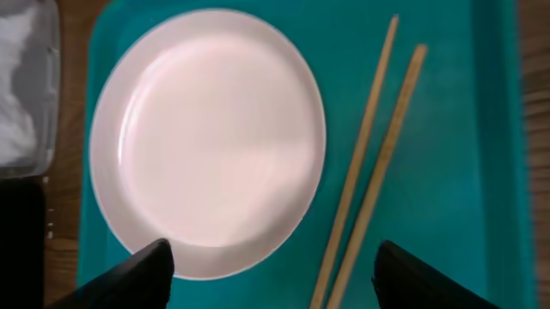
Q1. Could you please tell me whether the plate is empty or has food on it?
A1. The plate is empty.

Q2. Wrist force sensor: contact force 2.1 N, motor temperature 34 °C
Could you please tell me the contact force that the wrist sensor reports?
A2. 2.1 N

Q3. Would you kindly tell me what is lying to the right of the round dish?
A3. Two thin wooden sticks

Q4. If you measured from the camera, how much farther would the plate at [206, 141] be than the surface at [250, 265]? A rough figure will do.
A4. About 4 centimeters.

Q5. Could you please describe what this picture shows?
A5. A white plate and two thin wooden sticks lie on a teal tray on a wooden surface, with dark gripper fingers at the bottom edge.

